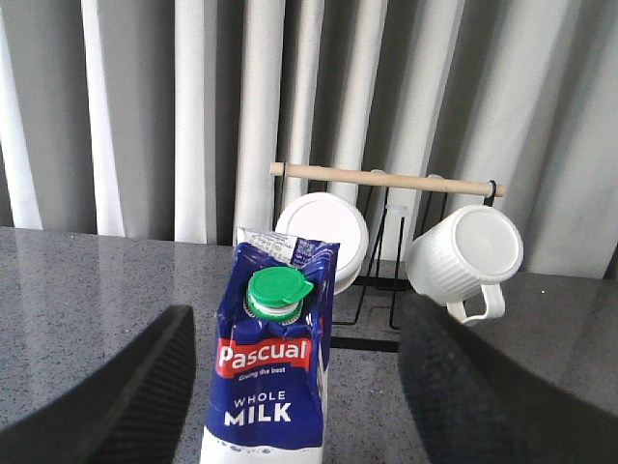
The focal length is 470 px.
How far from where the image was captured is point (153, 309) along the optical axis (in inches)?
20.89

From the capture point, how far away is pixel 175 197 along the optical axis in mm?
667

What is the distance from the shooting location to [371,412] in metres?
0.429

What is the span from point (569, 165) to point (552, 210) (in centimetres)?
6.8

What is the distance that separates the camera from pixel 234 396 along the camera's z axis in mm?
246

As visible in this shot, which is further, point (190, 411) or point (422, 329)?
point (190, 411)

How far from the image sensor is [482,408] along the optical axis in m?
0.076

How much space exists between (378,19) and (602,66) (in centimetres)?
30.4

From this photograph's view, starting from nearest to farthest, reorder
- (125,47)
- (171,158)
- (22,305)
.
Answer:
(22,305), (125,47), (171,158)

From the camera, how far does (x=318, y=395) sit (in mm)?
257

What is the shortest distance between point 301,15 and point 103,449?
552 mm

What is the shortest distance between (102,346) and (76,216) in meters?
0.284

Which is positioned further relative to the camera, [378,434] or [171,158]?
[171,158]

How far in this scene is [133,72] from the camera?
593 mm

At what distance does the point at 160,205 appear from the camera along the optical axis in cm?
68.3

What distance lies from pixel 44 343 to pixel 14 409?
8.2 cm

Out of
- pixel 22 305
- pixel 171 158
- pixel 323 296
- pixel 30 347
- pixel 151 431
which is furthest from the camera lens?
pixel 171 158

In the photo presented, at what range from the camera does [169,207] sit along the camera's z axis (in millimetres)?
690

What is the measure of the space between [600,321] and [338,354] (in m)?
0.343

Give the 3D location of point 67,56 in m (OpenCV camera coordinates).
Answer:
(-0.306, -0.194, 0.601)

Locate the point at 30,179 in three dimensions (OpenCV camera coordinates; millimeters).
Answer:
(-370, -41, 632)

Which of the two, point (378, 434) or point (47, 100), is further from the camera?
point (47, 100)

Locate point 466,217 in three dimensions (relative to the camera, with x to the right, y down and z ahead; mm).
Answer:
(147, 6, 443)
